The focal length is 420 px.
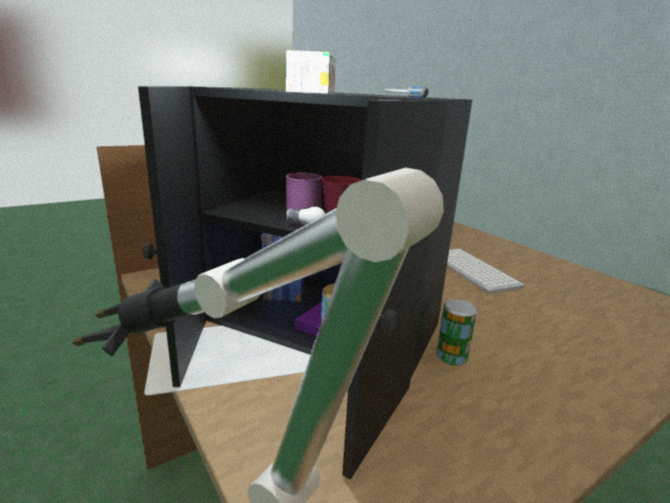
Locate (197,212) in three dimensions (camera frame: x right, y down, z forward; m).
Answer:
(-0.285, -0.081, 0.872)

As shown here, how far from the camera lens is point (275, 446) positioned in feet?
2.137

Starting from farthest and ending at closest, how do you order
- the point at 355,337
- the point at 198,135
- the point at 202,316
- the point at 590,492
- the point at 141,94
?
the point at 202,316 → the point at 198,135 → the point at 590,492 → the point at 141,94 → the point at 355,337

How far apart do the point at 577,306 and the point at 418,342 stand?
592 mm

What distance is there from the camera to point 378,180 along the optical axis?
27.5 centimetres

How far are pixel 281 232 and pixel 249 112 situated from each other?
13.00 inches

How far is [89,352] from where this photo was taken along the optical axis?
6.764 ft

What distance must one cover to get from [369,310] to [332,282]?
2.578ft

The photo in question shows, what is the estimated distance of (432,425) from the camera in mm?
707

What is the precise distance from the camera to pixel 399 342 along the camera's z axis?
662 millimetres

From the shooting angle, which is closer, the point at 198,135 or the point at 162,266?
the point at 162,266

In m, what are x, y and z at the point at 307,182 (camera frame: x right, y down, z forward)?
(-0.054, -0.138, 0.841)

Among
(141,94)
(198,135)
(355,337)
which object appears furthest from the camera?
(198,135)

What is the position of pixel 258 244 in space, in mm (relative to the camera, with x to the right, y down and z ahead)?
(-199, -19, 1097)

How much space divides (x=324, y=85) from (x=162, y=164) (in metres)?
0.313

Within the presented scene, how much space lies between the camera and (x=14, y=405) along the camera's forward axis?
5.618 ft

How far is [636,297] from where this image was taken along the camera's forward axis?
120.8cm

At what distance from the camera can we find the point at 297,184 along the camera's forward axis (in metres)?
0.843

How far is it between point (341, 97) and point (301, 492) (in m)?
0.555

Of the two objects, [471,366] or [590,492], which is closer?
[590,492]

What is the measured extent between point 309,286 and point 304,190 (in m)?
0.364

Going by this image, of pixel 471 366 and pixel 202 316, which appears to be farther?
pixel 202 316

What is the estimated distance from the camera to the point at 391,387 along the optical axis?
678 mm
